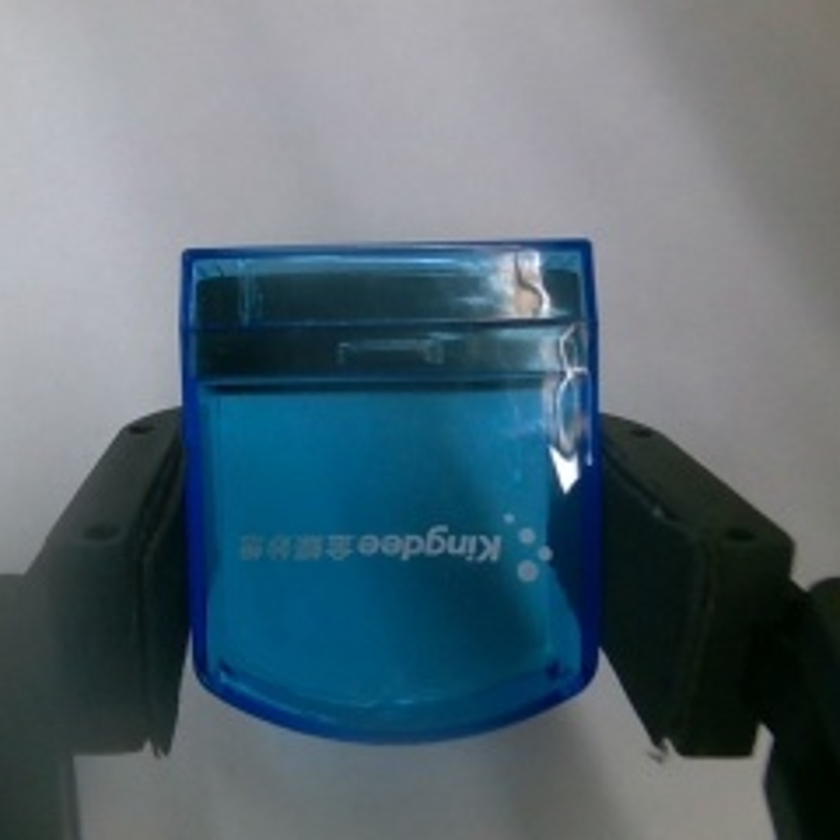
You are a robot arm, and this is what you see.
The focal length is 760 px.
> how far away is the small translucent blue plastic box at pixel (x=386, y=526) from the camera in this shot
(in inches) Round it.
3 inches
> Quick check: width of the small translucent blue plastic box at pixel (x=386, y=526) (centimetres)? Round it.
5 centimetres
